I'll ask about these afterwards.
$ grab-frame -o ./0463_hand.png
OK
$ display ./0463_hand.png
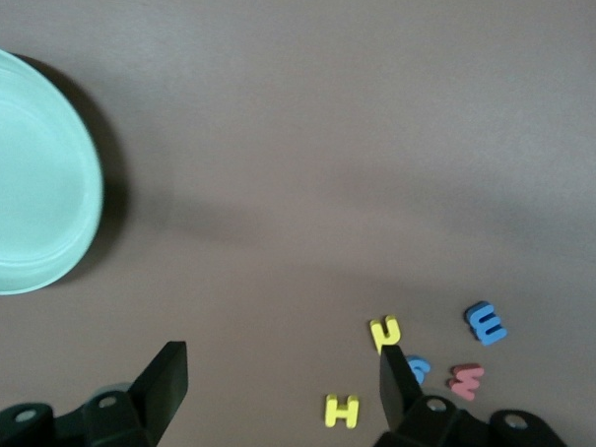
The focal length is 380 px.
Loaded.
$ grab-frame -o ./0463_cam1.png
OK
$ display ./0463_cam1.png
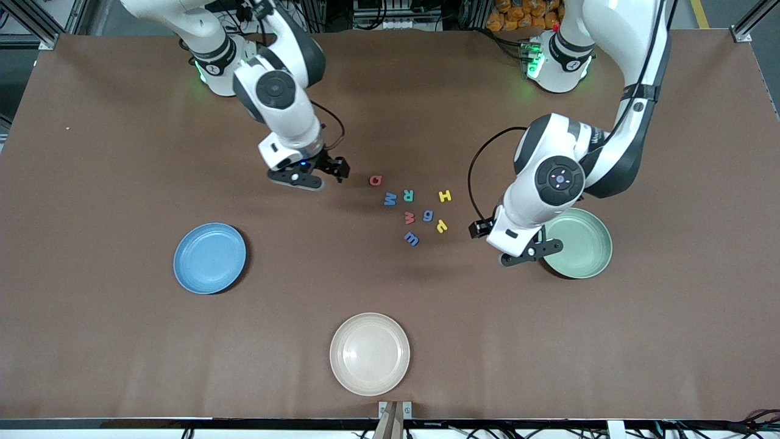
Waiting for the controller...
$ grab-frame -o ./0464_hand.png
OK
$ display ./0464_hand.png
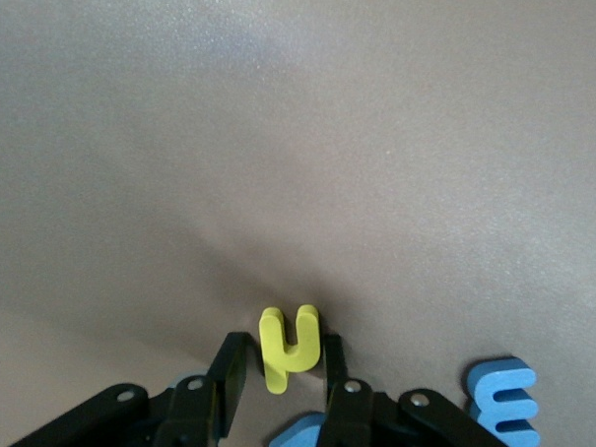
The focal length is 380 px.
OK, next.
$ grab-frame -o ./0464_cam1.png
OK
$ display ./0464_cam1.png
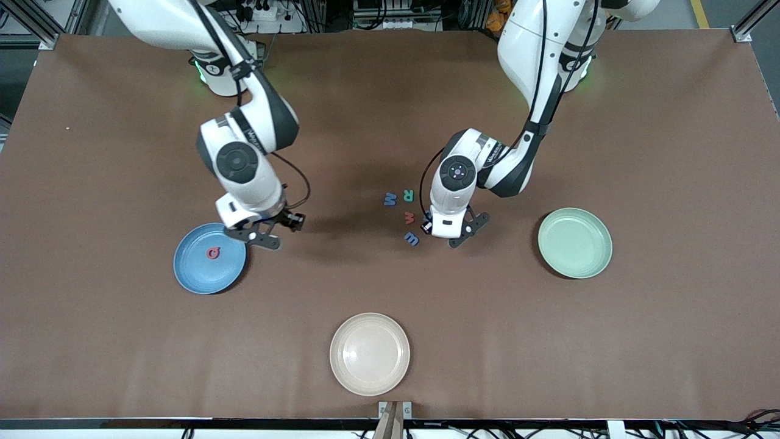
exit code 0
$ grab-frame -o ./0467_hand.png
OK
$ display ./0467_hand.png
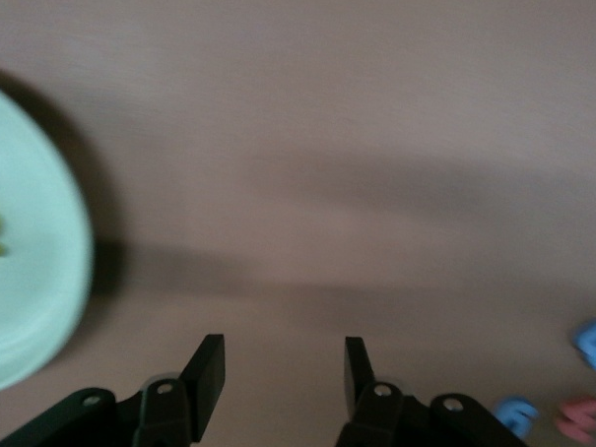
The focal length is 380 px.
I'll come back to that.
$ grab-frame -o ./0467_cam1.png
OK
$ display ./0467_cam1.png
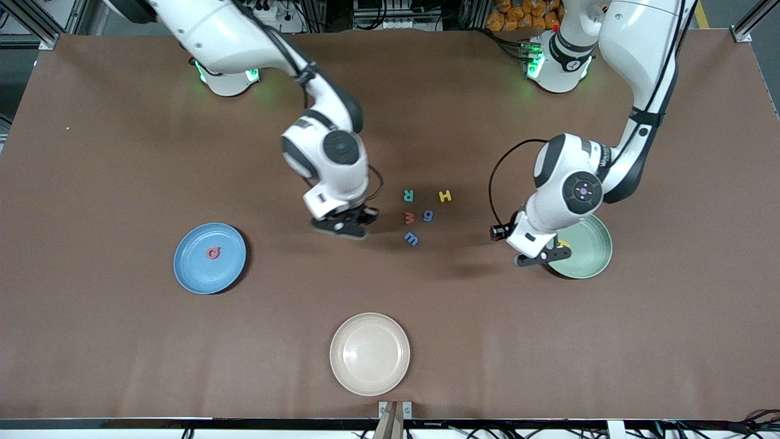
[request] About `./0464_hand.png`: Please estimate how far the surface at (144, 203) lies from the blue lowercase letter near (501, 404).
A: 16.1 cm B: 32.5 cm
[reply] A
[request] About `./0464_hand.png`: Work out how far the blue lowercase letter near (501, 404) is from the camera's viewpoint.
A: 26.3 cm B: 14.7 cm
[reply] B
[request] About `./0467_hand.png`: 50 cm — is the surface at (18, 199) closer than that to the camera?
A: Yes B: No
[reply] A
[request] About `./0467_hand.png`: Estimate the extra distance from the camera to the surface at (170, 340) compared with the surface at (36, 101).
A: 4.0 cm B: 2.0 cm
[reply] A
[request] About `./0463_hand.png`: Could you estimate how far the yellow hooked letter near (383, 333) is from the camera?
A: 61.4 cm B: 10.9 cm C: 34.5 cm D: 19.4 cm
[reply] C
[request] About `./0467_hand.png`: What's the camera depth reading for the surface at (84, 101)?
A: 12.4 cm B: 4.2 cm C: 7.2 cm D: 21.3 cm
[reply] D
